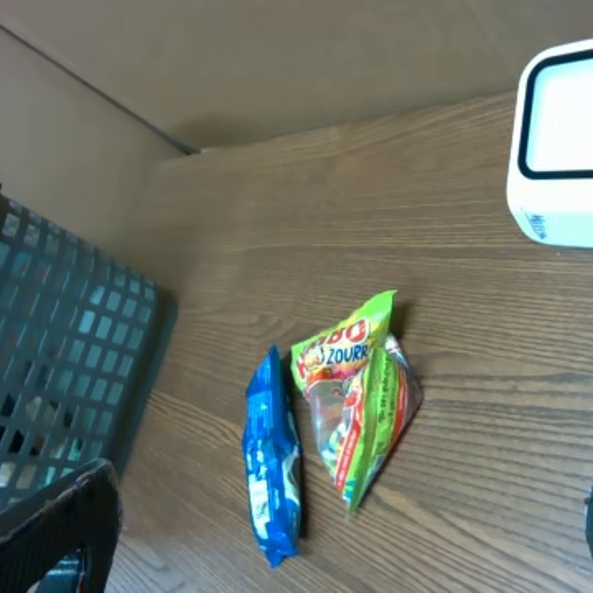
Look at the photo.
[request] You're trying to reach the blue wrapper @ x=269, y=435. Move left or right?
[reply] left
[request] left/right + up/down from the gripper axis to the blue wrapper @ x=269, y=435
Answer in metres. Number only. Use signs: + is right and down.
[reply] [-0.076, 0.247]
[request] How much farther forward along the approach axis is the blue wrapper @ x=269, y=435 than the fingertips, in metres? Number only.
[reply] 0.315
